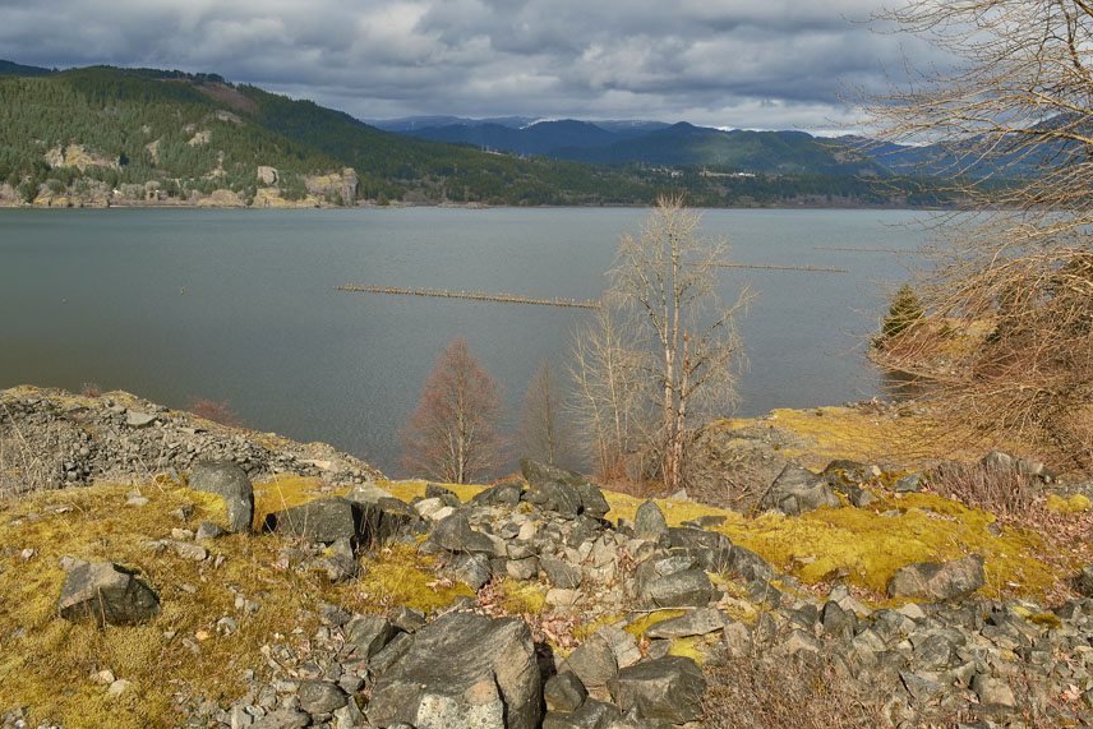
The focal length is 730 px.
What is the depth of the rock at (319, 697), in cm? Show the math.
Edge pixels: (298, 697), (347, 697)
Real size: about 35.8 cm
Apparent size = 347 - 298 = 49 px
Depth = focal length * real size / apparent size = 730 * 35.8 / 49 = 533.3 cm
